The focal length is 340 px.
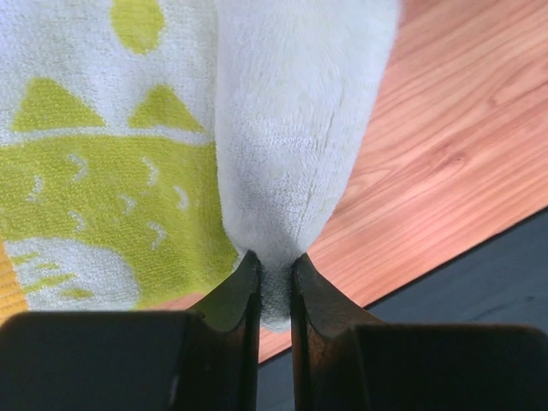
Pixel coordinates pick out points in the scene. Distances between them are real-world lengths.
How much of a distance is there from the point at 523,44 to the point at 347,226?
10.0 centimetres

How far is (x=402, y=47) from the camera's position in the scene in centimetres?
12.1

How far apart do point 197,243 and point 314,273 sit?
5.0 cm

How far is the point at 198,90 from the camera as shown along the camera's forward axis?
0.350 ft

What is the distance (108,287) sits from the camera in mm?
130

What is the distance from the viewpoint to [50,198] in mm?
113

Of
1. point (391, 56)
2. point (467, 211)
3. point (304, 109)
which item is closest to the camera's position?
point (304, 109)

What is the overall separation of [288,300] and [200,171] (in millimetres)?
58

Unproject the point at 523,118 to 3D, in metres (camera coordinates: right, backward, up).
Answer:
(0.106, -0.143, 0.039)

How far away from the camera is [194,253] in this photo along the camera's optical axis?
133mm

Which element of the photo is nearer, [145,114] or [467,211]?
[145,114]

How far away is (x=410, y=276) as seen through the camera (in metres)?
0.18

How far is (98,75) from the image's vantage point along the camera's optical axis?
0.10m

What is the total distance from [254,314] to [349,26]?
8.6 cm

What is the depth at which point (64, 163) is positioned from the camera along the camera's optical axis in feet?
0.36

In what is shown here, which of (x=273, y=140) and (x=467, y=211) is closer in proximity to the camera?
(x=273, y=140)

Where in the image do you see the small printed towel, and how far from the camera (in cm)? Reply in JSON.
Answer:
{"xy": [94, 205], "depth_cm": 11.7}

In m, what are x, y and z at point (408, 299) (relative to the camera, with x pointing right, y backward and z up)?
(0.073, -0.189, -0.052)
